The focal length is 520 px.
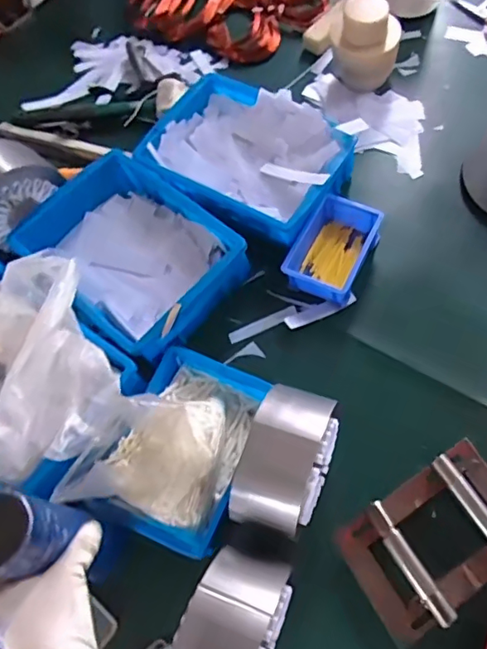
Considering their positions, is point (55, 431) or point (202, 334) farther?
point (202, 334)

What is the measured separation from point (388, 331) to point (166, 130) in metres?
0.45

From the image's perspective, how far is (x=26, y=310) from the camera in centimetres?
66.4

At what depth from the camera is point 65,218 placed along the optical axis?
804mm

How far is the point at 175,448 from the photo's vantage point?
57.0cm

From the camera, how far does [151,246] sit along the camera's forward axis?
77.1 cm

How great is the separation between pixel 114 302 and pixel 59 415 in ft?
0.64

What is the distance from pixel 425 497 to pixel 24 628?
39.8cm

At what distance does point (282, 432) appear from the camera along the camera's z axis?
51.4 cm

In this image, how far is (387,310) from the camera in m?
0.74

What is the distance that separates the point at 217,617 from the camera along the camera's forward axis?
1.567 feet

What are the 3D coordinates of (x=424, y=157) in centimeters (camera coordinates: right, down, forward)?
(29.8, -27.4, 80.1)

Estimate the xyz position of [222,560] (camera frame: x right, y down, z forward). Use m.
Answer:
(-0.015, 0.228, 0.516)

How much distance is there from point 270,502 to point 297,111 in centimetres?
55.4

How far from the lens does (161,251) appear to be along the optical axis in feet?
2.51

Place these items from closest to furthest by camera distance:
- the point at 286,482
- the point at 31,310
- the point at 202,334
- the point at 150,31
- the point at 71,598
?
the point at 71,598 < the point at 286,482 < the point at 31,310 < the point at 202,334 < the point at 150,31

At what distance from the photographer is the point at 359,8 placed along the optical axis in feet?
2.50

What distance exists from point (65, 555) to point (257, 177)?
1.795ft

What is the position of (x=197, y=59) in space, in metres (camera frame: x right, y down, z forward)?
(-0.075, -0.492, 0.980)

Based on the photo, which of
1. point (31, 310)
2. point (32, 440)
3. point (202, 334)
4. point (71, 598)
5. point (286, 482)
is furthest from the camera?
point (202, 334)

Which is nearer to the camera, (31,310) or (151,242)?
(31,310)

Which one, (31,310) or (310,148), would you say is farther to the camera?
(310,148)

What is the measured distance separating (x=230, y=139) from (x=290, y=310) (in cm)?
30.2
